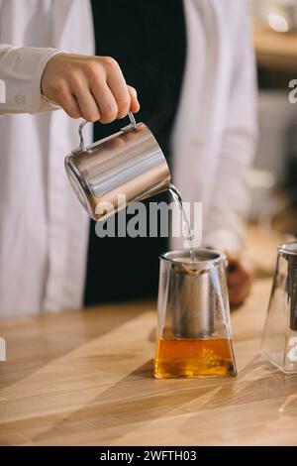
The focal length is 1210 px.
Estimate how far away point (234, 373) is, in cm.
133.1
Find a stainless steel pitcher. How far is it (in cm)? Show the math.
Position in the image: (117, 170)
Edge pixels: (73, 188), (161, 151)
Span in pixels = √((161 − 73)² + (188 − 151)²) = 95 px
Real span ≈ 10.0 cm
Depth = focal length × real span / span in pixels = 1210 × 10.0 / 95 = 127.4 cm
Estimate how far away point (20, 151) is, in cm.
166.8
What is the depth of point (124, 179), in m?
1.269
